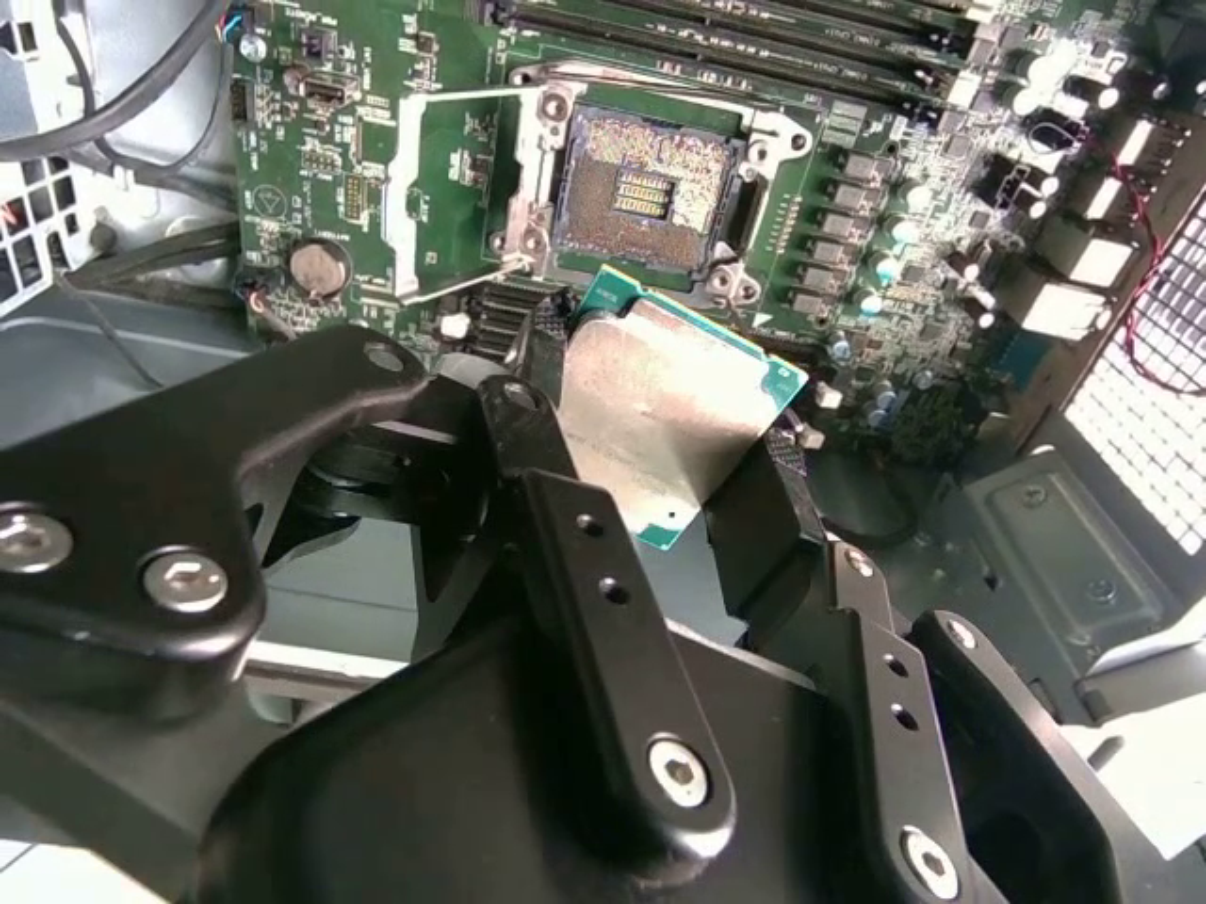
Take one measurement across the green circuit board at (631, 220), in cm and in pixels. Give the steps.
Actual span ≈ 28.6 cm
Opposite edges: (242, 220), (1029, 220)
Span in the image = 1029 - 242 = 787 px
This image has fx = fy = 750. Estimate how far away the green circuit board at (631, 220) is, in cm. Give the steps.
Distance from the camera = focal length × actual span / span in the image = 750 × 28.6 / 787 = 27.3 cm
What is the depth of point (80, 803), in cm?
5.6
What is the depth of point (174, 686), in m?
0.060
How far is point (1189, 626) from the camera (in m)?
0.195
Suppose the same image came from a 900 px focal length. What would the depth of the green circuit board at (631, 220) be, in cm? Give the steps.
Distance from the camera = focal length × actual span / span in the image = 900 × 28.6 / 787 = 32.7 cm
